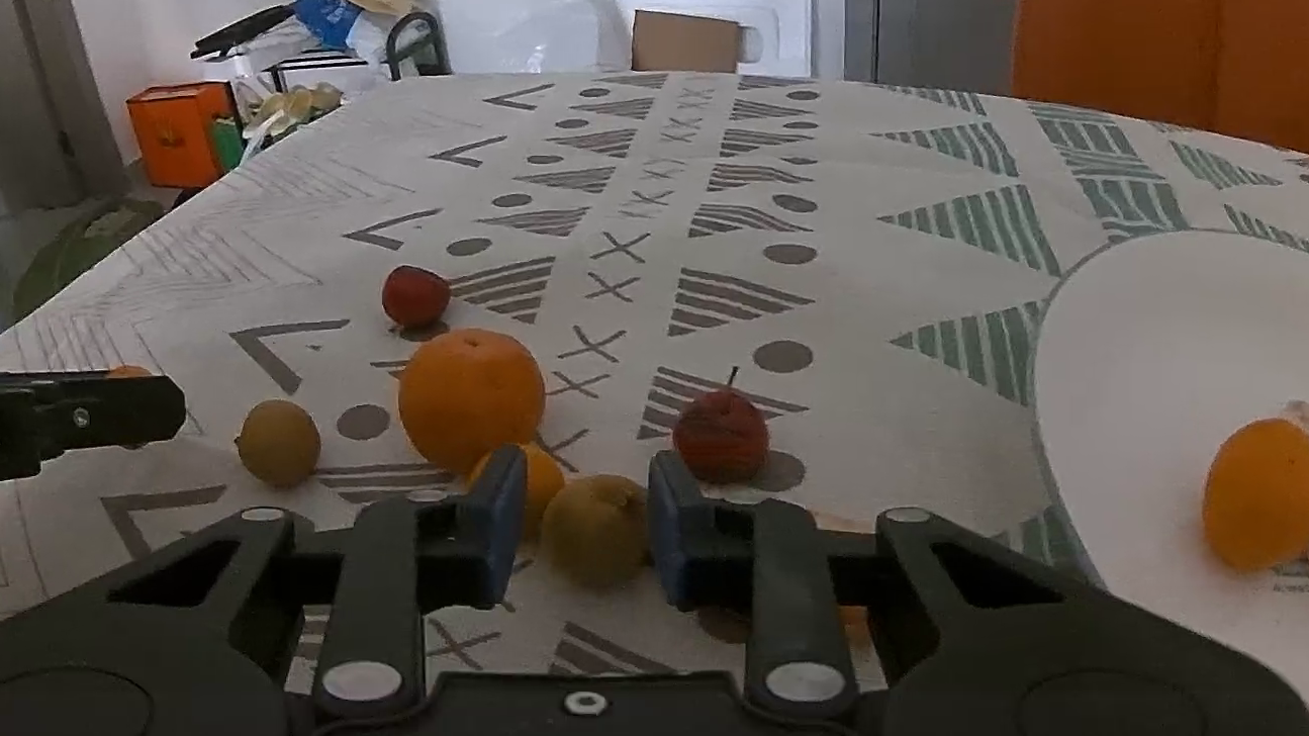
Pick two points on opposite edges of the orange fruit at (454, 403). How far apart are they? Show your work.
Real size ≈ 4.0 cm
Edges: (403, 429), (535, 363)
Size in the image = √((535 - 403)² + (429 - 363)²) = 148 px
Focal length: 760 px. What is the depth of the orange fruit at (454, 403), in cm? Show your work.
Depth = focal length · real size / size in the image = 760 · 4.0 / 148 = 20.5 cm
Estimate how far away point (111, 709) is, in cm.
4.5
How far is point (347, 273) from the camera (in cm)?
29.7
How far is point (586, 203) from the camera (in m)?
0.323
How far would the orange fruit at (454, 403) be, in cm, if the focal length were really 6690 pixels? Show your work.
Depth = focal length · real size / size in the image = 6690 · 4.0 / 148 = 180.8 cm
